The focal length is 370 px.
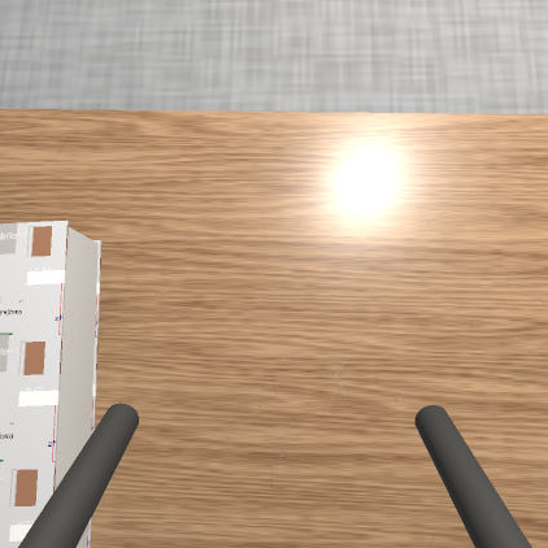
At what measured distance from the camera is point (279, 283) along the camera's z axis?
21.4 cm

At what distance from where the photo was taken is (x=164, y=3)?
25.7 cm

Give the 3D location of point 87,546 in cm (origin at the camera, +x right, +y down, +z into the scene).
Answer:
(-9.6, 14.2, 18.9)

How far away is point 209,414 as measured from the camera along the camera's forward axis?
201 millimetres

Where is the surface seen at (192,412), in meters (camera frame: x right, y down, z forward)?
(-0.044, 0.076, 0.202)

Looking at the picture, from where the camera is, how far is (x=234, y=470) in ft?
0.638

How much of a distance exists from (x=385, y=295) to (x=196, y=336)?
0.109 meters

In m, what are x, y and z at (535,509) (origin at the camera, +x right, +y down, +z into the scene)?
(0.134, 0.121, 0.184)

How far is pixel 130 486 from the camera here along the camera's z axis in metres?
0.195

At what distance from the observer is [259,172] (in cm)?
22.9

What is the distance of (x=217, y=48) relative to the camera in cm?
24.8

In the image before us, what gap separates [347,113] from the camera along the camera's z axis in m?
0.234

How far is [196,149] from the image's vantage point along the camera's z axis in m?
0.234
